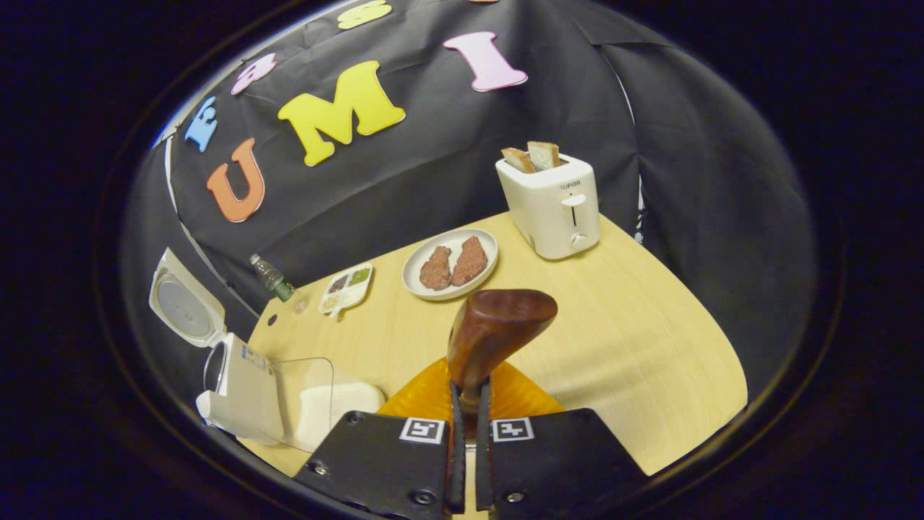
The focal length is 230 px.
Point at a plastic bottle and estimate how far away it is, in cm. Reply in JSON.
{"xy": [274, 280], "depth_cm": 46.1}
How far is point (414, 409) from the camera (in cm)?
8.1
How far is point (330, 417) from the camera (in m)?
0.226
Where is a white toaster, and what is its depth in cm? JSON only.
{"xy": [550, 196], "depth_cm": 28.8}
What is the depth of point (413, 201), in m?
0.661
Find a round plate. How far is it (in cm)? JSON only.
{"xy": [453, 237], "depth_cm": 52.7}
